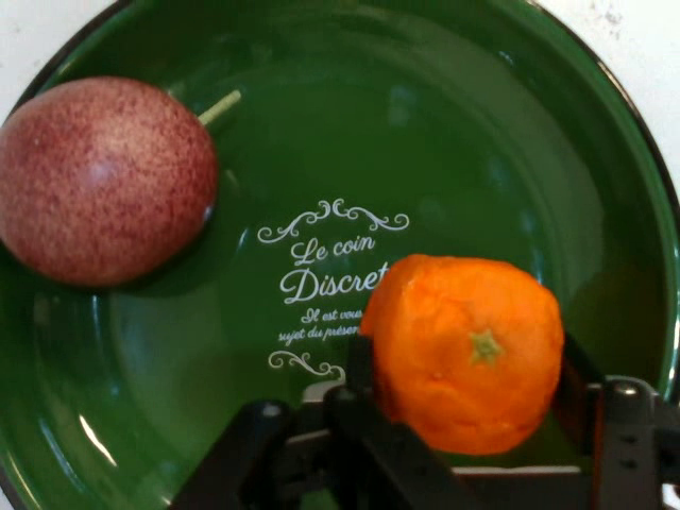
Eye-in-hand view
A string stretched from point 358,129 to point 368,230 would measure 37 mm.
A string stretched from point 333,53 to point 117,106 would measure 84 mm.
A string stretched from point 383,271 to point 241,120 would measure 75 mm.
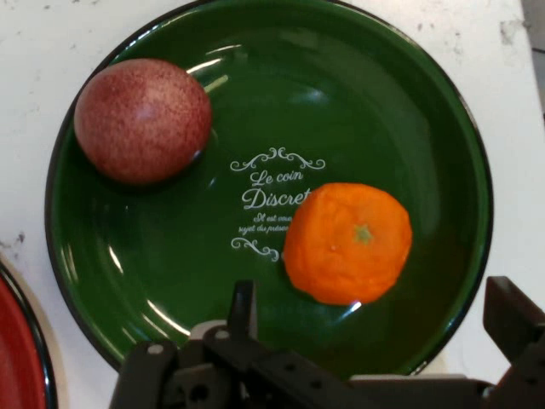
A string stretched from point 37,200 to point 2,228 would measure 23 mm.
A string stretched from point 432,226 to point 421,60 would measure 90 mm.
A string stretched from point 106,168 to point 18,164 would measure 77 mm.
